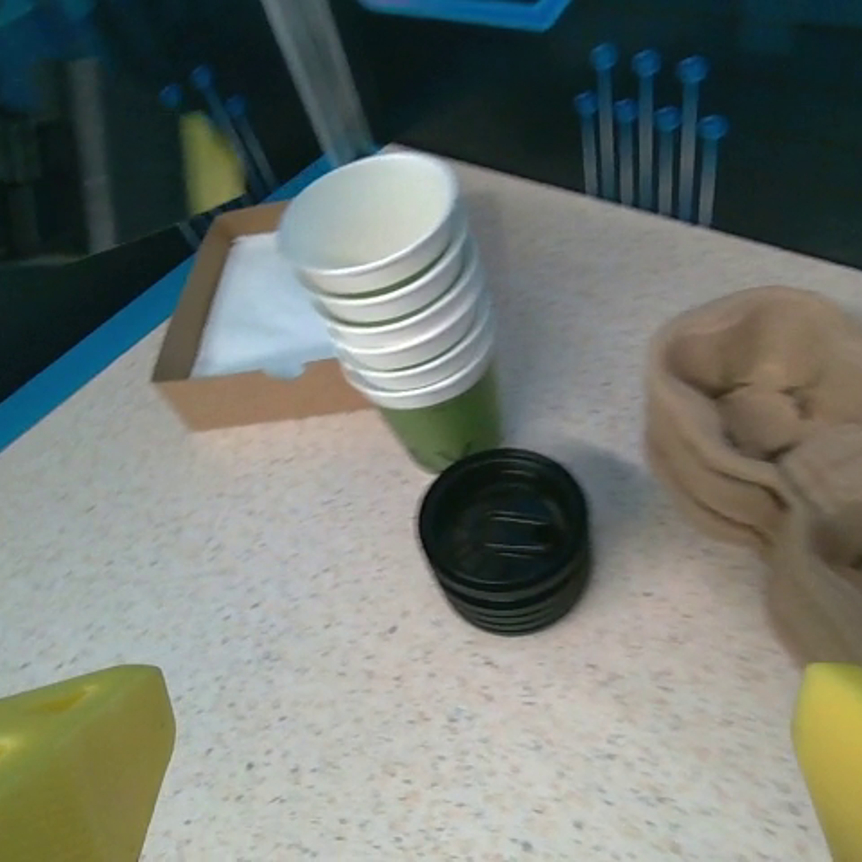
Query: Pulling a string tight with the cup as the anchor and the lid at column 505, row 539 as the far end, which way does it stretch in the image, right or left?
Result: Right
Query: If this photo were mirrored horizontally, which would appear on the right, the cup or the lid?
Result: The cup
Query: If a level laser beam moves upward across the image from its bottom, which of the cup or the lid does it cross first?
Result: The lid
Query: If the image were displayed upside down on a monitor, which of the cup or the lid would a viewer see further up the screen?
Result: The lid
